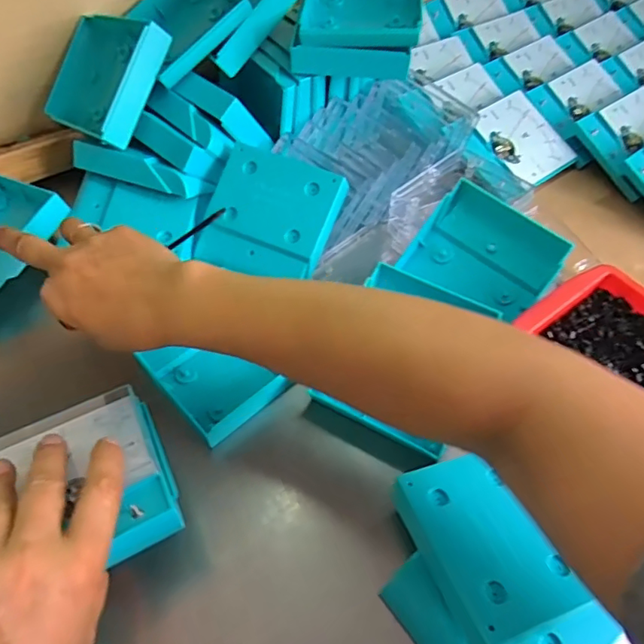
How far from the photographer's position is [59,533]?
0.248 metres

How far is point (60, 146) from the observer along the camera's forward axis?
0.494 m

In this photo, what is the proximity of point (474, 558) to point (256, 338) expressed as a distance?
173 millimetres

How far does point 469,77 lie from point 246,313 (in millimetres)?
419

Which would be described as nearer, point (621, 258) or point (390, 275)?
point (390, 275)

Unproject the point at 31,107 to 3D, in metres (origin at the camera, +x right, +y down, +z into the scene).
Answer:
(-0.283, -0.208, 0.505)

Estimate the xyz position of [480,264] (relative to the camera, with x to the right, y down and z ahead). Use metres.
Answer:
(0.124, -0.045, 0.408)

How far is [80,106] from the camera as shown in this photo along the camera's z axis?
0.484 meters

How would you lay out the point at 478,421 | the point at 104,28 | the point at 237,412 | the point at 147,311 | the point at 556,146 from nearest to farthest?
the point at 478,421 → the point at 147,311 → the point at 237,412 → the point at 104,28 → the point at 556,146

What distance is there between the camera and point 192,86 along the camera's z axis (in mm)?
449

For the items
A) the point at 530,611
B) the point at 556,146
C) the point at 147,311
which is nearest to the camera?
the point at 530,611

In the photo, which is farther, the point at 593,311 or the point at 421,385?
the point at 593,311

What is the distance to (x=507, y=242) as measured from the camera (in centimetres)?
39.7

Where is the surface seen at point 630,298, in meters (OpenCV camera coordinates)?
(0.228, -0.017, 0.383)

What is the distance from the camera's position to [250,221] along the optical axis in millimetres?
433

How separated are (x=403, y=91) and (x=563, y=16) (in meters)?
0.302

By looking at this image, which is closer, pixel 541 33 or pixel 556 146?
pixel 556 146

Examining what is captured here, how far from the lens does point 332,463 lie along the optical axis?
1.195ft

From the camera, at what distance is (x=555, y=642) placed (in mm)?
285

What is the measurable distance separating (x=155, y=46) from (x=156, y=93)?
0.137 ft

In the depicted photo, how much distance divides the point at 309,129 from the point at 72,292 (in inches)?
10.94

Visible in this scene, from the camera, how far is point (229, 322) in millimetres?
290

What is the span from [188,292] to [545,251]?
0.841ft
